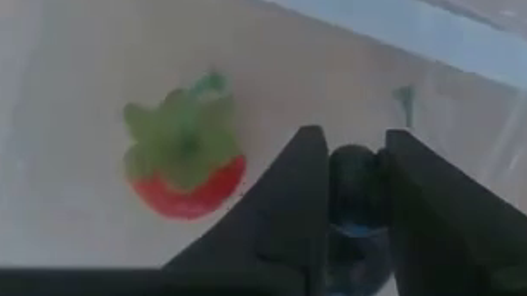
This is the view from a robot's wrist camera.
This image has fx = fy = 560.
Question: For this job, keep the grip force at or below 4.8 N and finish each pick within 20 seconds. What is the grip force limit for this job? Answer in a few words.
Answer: 4.8 N at most

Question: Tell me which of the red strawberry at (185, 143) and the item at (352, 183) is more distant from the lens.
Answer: The red strawberry

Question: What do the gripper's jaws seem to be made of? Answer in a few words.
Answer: Plastic or rubber

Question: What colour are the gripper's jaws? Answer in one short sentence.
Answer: The gripper's jaws are black.

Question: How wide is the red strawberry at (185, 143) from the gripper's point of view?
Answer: 3.0 centimeters

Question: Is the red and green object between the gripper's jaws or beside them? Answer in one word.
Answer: Beside

